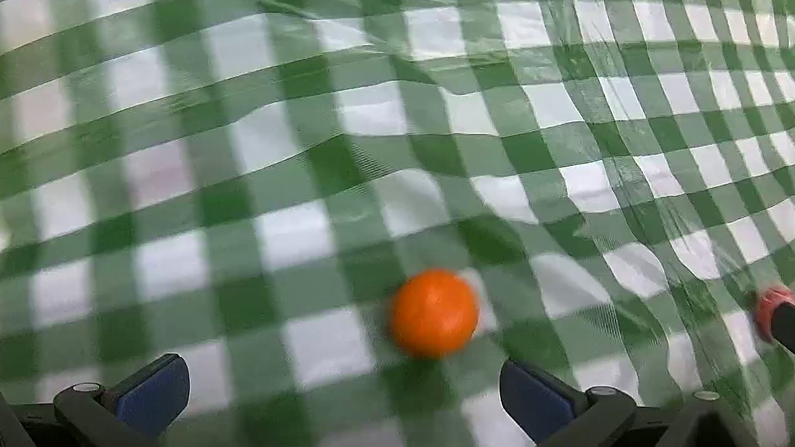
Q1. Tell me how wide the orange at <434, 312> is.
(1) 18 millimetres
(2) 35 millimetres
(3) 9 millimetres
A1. (2)

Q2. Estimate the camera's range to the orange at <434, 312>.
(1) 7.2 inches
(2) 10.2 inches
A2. (1)

